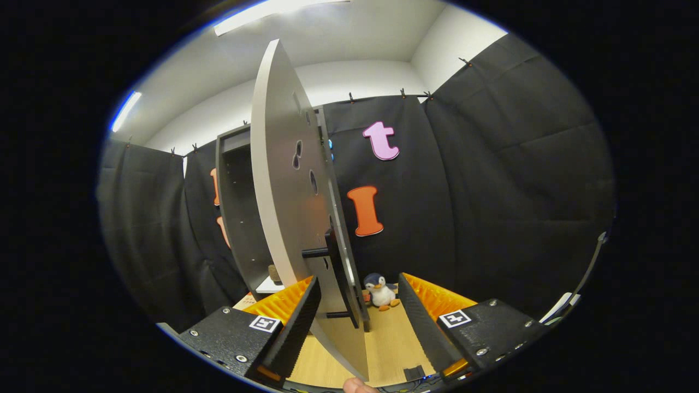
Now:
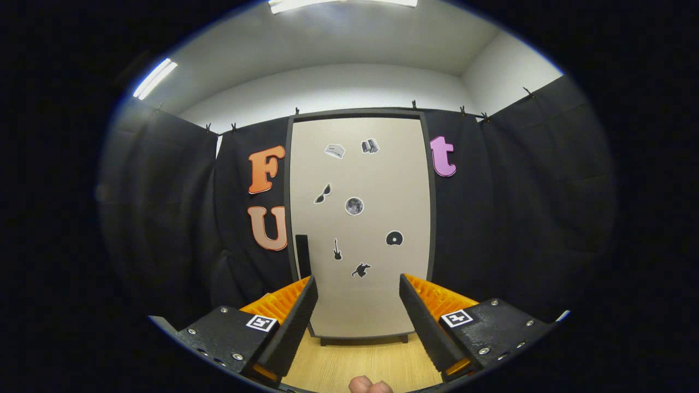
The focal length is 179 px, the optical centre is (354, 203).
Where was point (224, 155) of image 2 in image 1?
[190, 174]
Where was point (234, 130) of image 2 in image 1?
[196, 150]
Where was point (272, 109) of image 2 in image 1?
[227, 121]
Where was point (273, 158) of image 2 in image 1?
hidden
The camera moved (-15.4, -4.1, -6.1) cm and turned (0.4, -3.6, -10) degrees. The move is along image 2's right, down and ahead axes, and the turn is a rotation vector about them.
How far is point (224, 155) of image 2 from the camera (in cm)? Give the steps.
In image 1: (190, 174)
Lens distortion: too large to triangulate
Estimated depth ≈ 102.7 cm
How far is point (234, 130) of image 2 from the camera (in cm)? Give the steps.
In image 1: (196, 150)
Lens distortion: too large to triangulate
Estimated depth ≈ 105.3 cm
